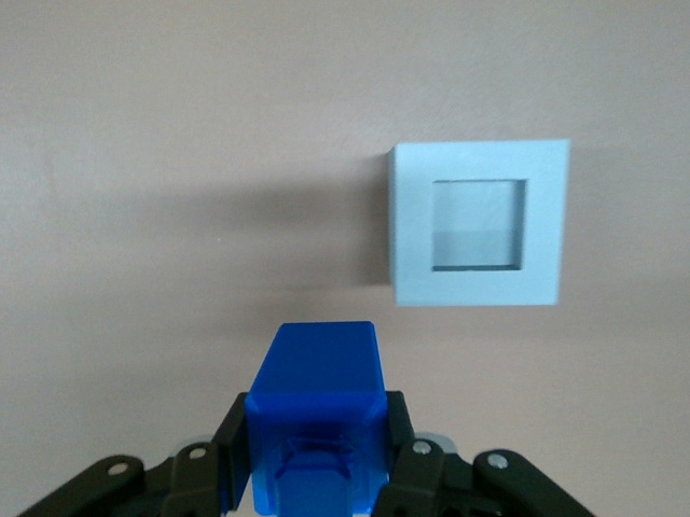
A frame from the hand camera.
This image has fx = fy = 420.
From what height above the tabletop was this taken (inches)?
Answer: The camera is at 12.1 inches.
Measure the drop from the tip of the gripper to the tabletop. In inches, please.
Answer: The drop is 6.6 inches.
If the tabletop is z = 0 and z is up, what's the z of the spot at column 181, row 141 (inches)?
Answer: It's 0.0 inches up.
